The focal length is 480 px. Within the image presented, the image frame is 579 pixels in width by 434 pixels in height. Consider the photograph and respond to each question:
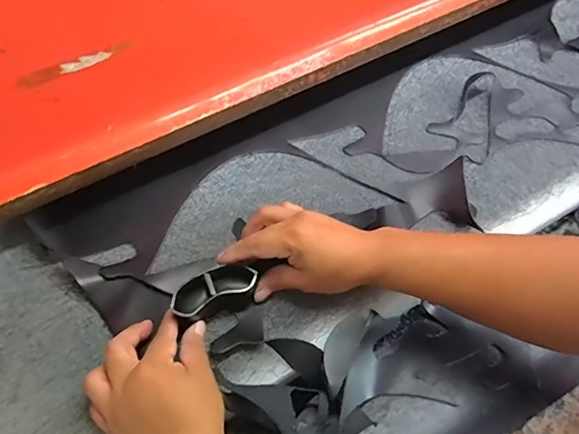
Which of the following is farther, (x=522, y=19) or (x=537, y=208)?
(x=522, y=19)

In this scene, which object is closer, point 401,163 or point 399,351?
point 399,351

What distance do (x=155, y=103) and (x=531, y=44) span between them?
0.51m

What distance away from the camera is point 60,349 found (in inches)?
17.22

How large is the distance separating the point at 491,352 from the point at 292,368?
0.656 feet

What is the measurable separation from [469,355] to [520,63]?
1.316 feet

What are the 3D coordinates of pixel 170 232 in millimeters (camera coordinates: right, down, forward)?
(-122, 16, 498)

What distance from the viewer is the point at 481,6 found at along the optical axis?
60.5 cm

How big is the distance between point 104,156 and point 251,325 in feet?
0.69

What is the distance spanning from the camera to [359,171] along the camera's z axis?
0.54 metres

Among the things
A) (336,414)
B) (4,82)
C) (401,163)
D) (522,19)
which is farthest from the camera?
(522,19)

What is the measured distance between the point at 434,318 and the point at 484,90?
302 millimetres

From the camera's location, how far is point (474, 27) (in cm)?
68.2

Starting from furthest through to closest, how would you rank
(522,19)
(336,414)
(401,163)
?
(522,19) → (401,163) → (336,414)

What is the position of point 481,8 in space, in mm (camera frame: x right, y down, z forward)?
(246, -266, 608)

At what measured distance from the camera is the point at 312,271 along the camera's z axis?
42.0 cm

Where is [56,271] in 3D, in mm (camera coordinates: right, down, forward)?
(-226, 53, 476)

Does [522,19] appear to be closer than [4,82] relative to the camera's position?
No

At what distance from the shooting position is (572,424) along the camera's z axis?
418 mm

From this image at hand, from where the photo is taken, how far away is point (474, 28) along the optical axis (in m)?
0.68

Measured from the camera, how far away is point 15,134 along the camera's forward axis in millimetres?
415

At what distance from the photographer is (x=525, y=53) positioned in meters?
0.64

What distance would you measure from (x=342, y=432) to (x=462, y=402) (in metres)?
0.12
